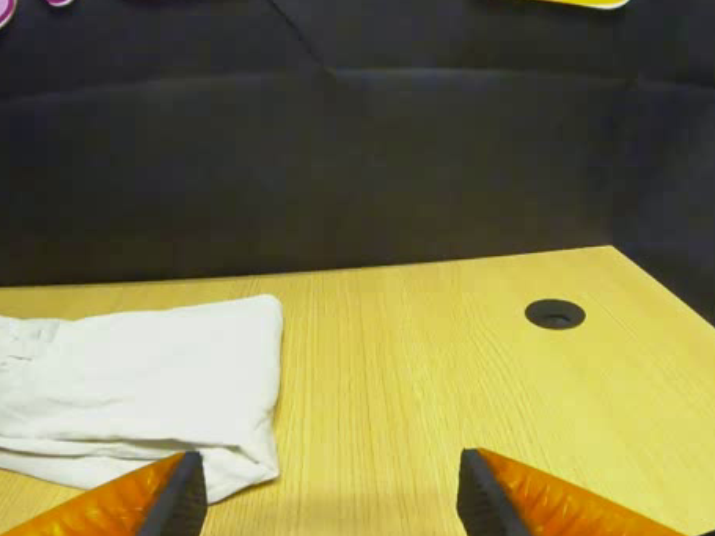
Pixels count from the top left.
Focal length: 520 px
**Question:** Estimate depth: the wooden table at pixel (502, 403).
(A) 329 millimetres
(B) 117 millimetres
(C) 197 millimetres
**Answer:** A

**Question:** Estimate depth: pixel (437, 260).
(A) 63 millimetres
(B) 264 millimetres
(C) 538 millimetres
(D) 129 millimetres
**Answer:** C

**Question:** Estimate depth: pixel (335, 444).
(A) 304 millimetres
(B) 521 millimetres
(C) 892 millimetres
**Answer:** A

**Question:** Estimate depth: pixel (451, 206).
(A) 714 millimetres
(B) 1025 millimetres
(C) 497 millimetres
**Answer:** C

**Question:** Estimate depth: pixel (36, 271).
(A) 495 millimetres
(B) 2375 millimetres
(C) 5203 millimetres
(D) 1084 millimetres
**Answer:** A

